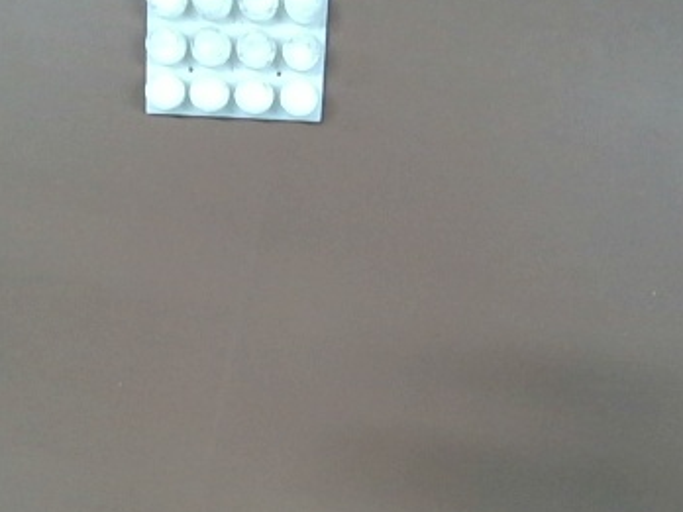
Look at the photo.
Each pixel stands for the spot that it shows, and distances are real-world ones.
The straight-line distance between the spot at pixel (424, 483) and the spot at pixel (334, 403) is 99 mm.
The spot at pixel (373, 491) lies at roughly 606 mm from the camera.
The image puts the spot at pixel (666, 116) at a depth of 563 mm.
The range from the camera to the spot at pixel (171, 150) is 557 mm.
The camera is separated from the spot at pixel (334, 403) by 593 mm.
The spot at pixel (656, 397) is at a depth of 599 mm.
